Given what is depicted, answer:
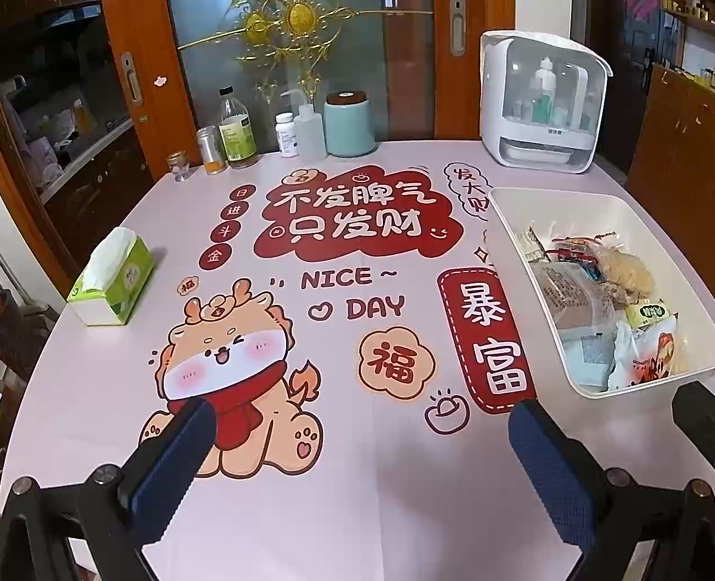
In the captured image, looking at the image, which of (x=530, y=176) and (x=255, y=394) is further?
(x=530, y=176)

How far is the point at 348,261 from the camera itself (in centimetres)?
48.2

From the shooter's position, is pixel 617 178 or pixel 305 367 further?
pixel 617 178

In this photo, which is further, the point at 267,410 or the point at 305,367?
the point at 305,367

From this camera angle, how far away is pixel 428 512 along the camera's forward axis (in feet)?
0.82

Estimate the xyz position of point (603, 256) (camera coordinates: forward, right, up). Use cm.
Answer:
(36.3, 31.2, 4.6)

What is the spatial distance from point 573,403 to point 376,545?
203 mm

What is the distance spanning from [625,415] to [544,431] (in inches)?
12.05

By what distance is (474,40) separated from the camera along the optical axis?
2.031ft

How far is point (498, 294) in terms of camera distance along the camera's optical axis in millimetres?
419

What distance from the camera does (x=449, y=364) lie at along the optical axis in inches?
13.93

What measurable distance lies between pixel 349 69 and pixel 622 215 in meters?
0.65

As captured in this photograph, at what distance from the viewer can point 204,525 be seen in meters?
0.24

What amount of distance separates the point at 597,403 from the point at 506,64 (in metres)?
0.60

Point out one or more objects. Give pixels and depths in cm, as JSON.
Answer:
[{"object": "green-labelled bottle", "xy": [236, 130], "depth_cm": 68.2}, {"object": "pink printed tablecloth", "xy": [338, 513], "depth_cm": 25.4}, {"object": "green tissue box", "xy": [119, 283], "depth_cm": 41.7}, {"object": "teal canister", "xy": [349, 123], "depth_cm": 67.4}]

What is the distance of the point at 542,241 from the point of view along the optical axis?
1.573 feet

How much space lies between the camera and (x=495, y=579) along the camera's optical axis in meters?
0.20

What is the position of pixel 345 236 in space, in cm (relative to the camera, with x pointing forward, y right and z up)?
(52.6, -1.8, 8.3)
